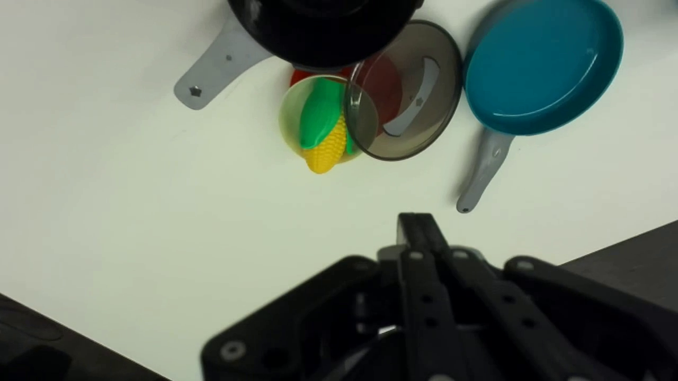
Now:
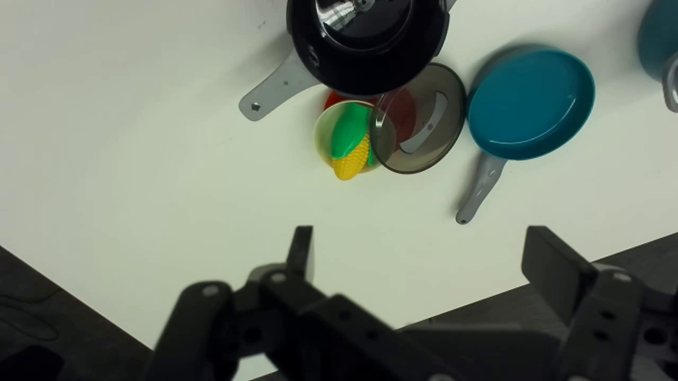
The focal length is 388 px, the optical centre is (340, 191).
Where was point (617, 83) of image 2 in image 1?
[649, 32]
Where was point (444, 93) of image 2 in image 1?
[434, 58]
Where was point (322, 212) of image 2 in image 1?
[302, 212]
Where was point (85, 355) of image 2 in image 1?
[92, 352]
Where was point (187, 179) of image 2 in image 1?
[140, 181]
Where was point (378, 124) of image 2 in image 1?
[354, 102]
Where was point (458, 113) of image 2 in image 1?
[454, 82]
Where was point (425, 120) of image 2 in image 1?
[413, 94]
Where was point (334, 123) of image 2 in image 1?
[302, 104]
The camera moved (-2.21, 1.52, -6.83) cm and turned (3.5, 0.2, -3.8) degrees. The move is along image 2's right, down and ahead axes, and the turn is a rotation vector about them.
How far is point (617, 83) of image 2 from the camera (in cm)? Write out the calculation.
In image 1: (649, 32)
Lens distortion: small
With the camera's turn undone = (649, 32) rotated by (-3.5, -0.2, 3.8) degrees = (649, 79)
Disparity in x = 649 − 617 = 32 px
Pixels from centre = 649 − 340 = 309 px
Depth = (focal length × move right − pixels from centre × move ahead) ÷ disparity = (388 × (-2.21) − 309 × (-6.83)) ÷ 32 = (-857.48 − (-2110.47)) ÷ 32 = 1252.99 ÷ 32 = 39.2 cm
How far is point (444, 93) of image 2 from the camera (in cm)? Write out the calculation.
In image 1: (434, 58)
Lens distortion: small
With the camera's turn undone = (434, 58) rotated by (-3.5, -0.2, 3.8) degrees = (439, 90)
Disparity in x = 439 − 444 = -5 px, too small to triangulate
Depth ≈ 38.0 cm
